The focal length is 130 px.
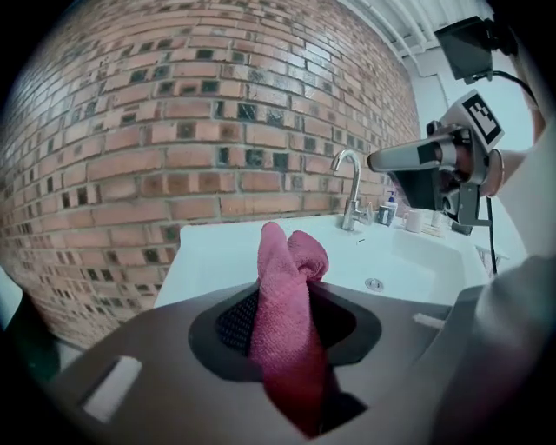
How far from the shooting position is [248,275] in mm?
222

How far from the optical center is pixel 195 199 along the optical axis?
0.28 metres

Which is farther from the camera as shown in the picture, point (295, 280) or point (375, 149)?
point (375, 149)

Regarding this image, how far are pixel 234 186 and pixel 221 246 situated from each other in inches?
5.89

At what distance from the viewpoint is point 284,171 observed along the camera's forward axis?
356mm

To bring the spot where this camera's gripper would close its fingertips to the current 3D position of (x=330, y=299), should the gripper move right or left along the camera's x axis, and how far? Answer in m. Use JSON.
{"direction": "right", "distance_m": 0.024}

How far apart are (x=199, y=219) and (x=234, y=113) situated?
27.8 centimetres

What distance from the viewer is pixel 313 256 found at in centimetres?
10.6

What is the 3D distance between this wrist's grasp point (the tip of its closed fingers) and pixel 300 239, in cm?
3.8

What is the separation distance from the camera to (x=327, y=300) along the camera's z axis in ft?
0.24

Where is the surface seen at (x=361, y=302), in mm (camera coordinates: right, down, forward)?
(49, 49, 63)

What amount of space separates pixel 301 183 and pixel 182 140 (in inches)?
13.15

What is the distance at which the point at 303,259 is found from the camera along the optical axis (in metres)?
0.10

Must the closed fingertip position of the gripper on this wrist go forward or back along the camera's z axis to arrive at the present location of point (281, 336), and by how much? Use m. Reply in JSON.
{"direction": "back", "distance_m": 0.044}

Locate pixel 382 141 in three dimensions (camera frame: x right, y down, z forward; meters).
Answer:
(0.538, -0.412, 0.516)

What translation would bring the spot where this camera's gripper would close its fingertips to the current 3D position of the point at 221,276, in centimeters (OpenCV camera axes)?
(-10.8, 4.4, 9.6)

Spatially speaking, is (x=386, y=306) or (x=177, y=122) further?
(x=177, y=122)

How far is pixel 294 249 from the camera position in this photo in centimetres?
10.8

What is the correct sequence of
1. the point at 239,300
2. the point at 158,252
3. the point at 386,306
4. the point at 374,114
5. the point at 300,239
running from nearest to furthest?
the point at 386,306 < the point at 239,300 < the point at 300,239 < the point at 158,252 < the point at 374,114

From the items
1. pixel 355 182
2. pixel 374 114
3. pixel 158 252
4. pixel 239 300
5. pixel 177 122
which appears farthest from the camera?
pixel 374 114

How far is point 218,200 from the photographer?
1.008ft

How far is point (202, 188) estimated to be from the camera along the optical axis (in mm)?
284

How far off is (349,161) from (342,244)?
12.96 inches

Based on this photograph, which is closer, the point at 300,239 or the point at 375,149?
the point at 300,239

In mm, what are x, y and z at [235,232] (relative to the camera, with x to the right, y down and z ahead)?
(-112, 32, 328)

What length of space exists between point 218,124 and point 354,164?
403 mm

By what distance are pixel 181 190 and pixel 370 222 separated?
53.9 cm
